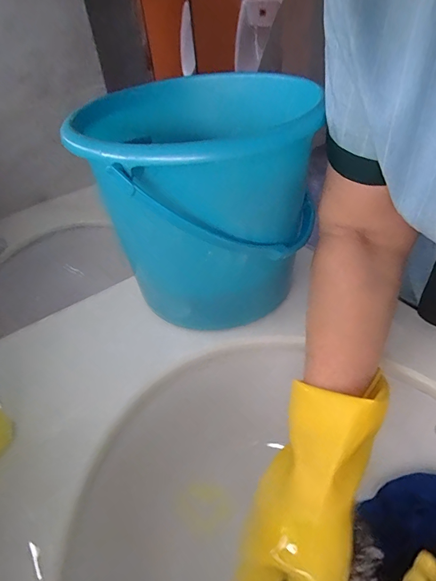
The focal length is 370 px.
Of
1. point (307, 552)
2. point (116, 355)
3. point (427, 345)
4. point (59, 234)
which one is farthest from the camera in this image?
point (59, 234)

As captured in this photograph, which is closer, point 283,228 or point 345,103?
point 345,103

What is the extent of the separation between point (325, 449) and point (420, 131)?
221 mm

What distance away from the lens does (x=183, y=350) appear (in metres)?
0.548

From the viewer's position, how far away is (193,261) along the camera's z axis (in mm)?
350

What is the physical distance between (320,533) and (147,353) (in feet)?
1.131

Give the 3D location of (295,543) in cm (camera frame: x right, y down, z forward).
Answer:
(5.1, 16.6, 24.1)

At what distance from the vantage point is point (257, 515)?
27.6cm

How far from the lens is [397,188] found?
27.0 centimetres

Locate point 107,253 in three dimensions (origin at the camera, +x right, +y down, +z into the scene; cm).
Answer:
(-33.3, -11.0, 110.4)

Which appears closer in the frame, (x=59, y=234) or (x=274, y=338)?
(x=274, y=338)

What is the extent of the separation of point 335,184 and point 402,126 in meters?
0.088

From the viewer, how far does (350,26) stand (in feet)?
0.722

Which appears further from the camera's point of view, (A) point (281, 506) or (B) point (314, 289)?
(B) point (314, 289)

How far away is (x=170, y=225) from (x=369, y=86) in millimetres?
174

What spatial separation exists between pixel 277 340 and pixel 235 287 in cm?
8.7

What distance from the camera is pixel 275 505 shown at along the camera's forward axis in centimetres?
26.3

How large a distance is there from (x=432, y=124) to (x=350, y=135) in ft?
0.185

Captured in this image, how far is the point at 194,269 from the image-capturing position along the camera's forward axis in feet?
1.174

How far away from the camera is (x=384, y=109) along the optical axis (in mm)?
224

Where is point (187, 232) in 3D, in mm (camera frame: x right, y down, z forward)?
(-26, -50, 317)

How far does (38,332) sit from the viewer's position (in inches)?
18.35

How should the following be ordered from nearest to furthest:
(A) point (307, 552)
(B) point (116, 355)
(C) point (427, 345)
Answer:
(A) point (307, 552)
(C) point (427, 345)
(B) point (116, 355)
